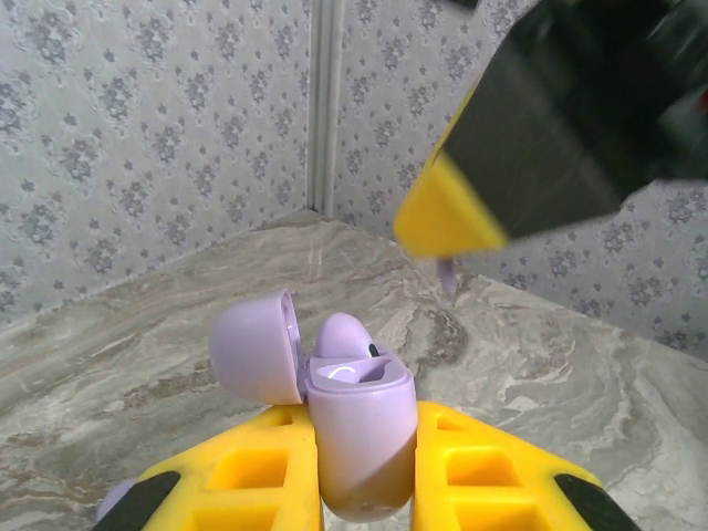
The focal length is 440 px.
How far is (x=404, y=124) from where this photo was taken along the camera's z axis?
74.4cm

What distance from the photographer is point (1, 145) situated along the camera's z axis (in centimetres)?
44.6

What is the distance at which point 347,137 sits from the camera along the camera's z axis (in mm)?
820

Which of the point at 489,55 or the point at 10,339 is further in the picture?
the point at 489,55

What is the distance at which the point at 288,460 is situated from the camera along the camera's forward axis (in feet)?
0.225

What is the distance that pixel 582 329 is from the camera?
579 millimetres

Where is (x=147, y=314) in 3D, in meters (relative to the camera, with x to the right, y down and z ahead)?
(-0.259, 0.059, 0.528)

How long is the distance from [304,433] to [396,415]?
0.016 m

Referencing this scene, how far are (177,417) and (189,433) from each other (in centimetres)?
2.3

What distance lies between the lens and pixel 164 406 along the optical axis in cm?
41.1

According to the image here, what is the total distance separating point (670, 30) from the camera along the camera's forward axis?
0.102 metres

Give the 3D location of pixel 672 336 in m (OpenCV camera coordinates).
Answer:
(0.450, 0.102, 0.617)

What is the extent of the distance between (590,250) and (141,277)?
648 mm

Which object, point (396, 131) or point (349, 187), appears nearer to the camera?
point (396, 131)

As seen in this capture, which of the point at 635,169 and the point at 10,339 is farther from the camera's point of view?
the point at 10,339

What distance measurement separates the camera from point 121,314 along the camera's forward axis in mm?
524

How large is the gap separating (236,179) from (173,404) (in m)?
0.413
